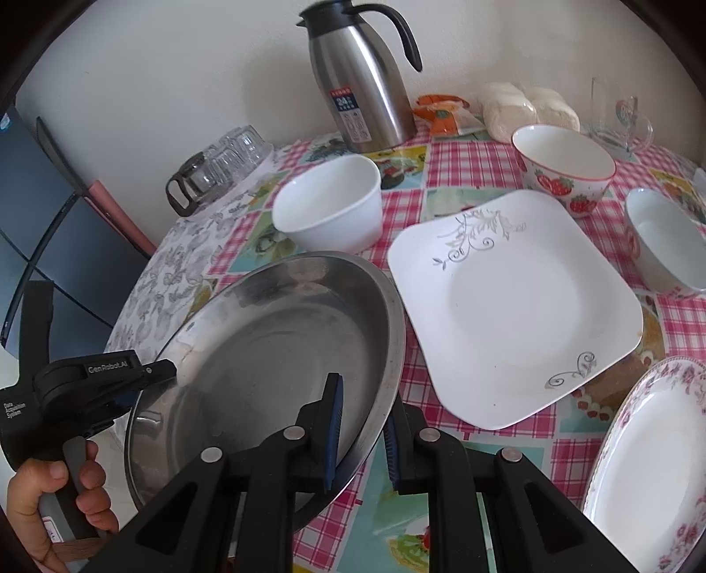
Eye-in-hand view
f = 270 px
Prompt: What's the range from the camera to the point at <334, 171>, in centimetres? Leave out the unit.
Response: 26.9

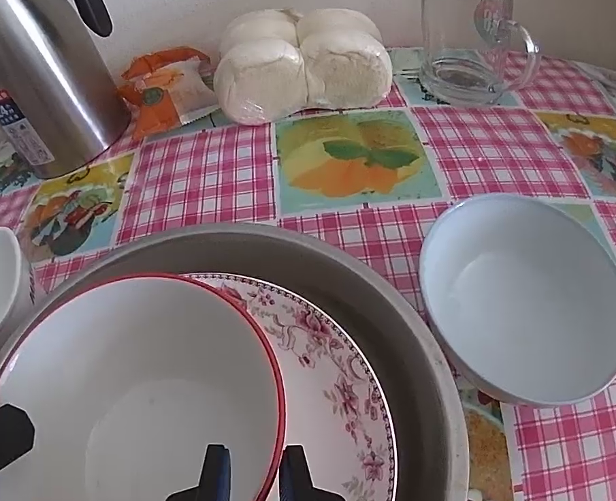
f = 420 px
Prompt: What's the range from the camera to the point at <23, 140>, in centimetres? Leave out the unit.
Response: 32.9

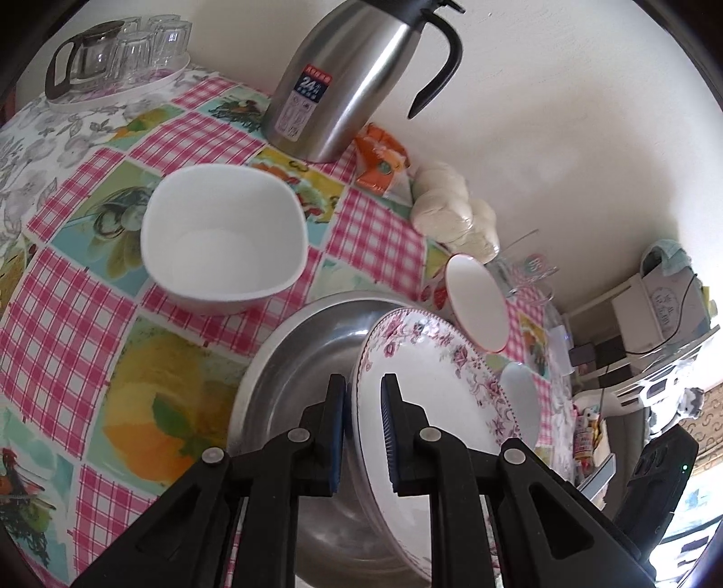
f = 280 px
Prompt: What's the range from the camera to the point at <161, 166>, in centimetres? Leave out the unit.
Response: 19.4

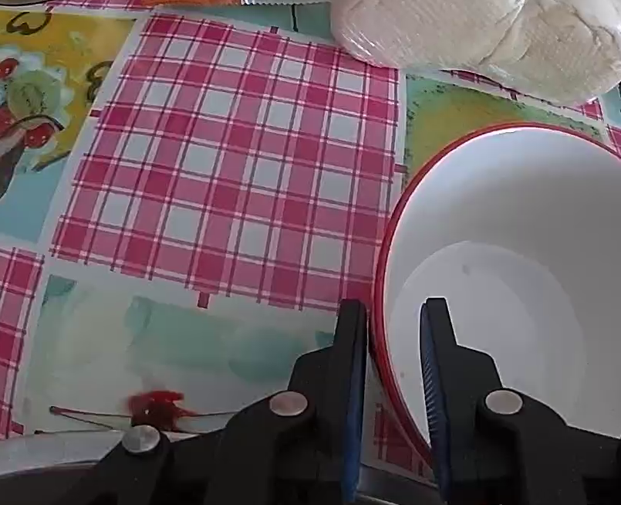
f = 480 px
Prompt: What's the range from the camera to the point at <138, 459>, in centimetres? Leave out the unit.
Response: 7.1

